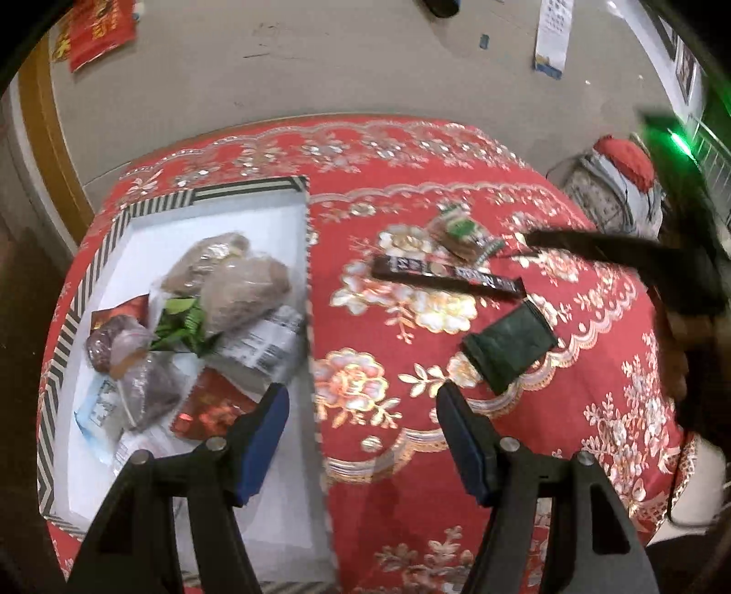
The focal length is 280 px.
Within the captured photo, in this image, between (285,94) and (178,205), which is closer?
(178,205)

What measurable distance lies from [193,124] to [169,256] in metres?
0.410

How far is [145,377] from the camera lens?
0.132 metres

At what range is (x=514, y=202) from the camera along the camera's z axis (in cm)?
35.5

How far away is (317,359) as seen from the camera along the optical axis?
188 millimetres

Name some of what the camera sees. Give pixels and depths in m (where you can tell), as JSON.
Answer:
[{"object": "long black bar", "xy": [448, 277], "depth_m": 0.234}, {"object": "green-labelled clear packet", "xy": [462, 231]}, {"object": "grey wall", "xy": [274, 69]}, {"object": "red bag", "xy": [624, 156]}, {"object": "striped-rim white box", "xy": [293, 192], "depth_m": 0.265}, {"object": "dark green packet", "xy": [510, 347], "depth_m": 0.200}]

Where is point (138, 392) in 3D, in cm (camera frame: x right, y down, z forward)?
(-13.4, 4.7, 12.4)

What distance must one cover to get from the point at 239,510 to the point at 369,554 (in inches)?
3.15

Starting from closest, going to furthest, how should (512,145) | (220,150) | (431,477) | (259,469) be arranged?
(259,469) → (431,477) → (220,150) → (512,145)

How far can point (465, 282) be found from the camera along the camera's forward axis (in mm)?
234

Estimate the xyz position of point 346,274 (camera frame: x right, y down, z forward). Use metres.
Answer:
(-0.013, -0.033, 0.234)

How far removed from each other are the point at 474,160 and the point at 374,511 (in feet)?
1.725

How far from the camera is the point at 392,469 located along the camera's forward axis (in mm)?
152

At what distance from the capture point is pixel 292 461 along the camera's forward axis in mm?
147

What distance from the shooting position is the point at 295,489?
137 millimetres

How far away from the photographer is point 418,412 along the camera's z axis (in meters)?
0.174

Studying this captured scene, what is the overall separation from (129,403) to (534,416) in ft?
0.915

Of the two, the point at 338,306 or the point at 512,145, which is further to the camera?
the point at 512,145
